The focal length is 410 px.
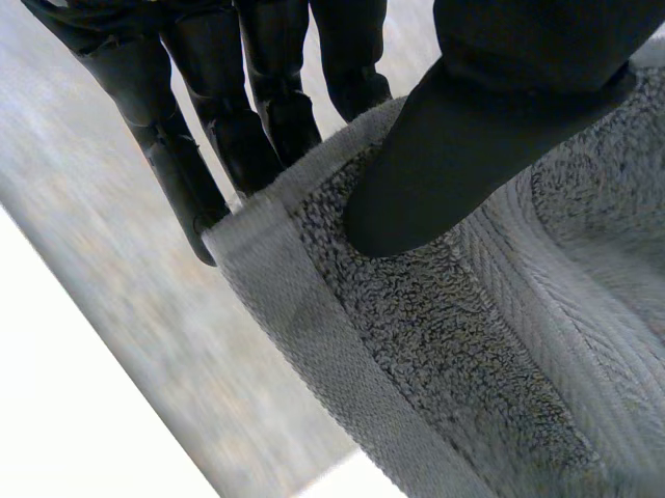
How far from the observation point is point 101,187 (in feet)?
2.056

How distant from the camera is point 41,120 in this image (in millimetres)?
610

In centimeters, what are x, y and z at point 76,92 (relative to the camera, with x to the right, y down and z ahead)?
(-39.0, -24.3, 61.4)

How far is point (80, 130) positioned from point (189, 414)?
0.477 metres

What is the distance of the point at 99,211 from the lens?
0.628 metres

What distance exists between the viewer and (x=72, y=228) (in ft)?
2.051

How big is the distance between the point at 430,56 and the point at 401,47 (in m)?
0.052

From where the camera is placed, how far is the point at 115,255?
0.634 meters

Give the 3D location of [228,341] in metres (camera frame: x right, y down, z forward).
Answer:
(-0.170, 0.145, 0.658)

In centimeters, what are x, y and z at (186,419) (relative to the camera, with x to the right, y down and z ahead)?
(-23.8, 27.1, 65.6)

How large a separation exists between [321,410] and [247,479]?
16.7 centimetres

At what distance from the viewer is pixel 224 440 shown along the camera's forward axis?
663 millimetres

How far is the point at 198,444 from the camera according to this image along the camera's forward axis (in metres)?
0.659

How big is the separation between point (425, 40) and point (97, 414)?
79.6 centimetres

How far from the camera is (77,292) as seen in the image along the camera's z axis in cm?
62.9

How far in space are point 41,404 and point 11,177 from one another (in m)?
0.346

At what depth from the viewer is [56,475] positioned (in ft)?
2.028

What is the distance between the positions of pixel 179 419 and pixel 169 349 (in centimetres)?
11.7
